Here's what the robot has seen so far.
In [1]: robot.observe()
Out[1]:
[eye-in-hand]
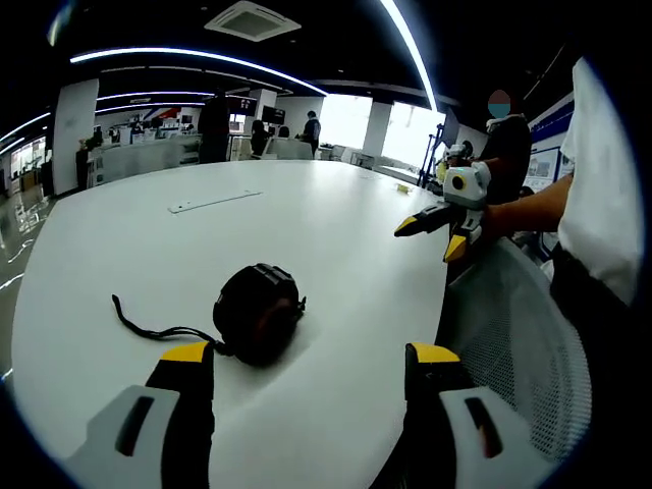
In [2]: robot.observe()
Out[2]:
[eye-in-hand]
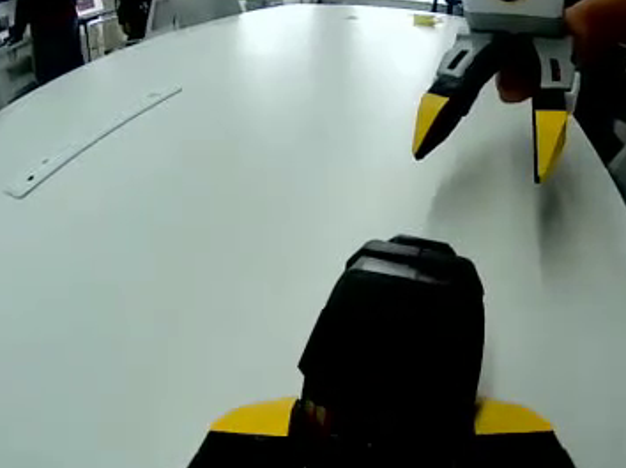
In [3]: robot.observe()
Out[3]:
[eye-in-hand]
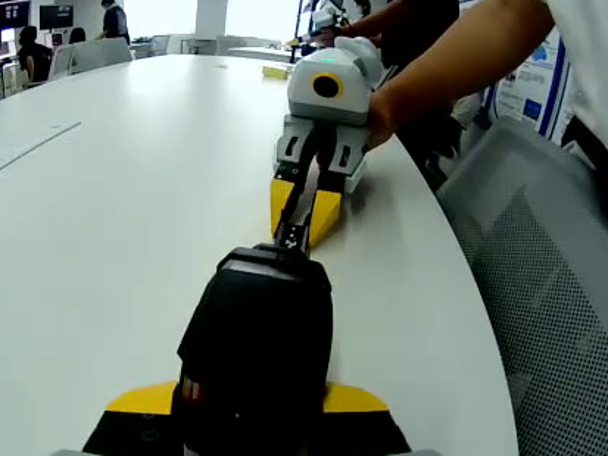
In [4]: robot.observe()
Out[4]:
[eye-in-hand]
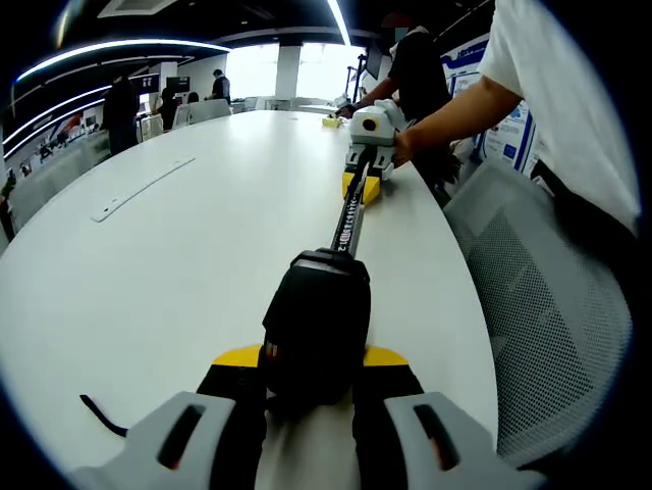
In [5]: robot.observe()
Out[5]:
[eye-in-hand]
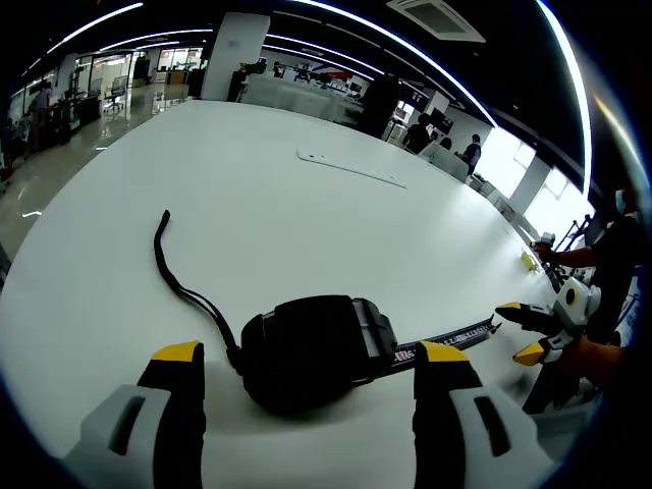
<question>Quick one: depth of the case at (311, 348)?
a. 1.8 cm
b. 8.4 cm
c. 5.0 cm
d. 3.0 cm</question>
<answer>b</answer>
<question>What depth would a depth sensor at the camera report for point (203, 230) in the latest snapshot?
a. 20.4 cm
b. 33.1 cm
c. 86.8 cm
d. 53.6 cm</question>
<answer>a</answer>
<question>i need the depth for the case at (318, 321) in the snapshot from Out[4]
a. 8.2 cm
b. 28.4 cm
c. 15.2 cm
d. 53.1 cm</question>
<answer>a</answer>
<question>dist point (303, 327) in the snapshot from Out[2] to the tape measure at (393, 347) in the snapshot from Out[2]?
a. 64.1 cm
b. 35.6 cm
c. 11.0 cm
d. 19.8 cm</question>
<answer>c</answer>
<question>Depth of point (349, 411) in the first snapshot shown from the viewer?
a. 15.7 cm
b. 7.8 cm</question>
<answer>a</answer>
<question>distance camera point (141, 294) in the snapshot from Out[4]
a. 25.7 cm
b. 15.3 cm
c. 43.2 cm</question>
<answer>b</answer>
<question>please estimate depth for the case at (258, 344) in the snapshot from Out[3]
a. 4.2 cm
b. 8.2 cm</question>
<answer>b</answer>
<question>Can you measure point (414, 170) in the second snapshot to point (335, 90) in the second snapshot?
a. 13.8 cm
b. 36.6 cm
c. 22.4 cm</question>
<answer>c</answer>
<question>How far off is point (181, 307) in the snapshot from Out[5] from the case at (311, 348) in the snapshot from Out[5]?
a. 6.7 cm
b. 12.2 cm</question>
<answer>b</answer>
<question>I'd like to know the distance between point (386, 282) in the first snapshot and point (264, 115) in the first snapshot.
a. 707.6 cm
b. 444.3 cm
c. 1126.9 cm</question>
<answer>b</answer>
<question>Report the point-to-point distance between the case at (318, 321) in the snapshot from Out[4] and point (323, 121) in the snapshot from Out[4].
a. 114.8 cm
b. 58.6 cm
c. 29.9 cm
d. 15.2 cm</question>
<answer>a</answer>
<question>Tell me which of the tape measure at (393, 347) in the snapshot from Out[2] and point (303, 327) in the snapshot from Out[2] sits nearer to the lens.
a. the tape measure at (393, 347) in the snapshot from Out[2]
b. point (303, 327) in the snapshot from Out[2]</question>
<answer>a</answer>
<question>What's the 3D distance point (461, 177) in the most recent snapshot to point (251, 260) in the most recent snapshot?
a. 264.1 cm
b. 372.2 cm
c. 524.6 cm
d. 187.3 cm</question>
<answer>d</answer>
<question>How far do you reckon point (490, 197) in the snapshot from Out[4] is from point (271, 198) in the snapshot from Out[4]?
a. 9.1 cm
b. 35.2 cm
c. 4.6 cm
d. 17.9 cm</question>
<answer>b</answer>
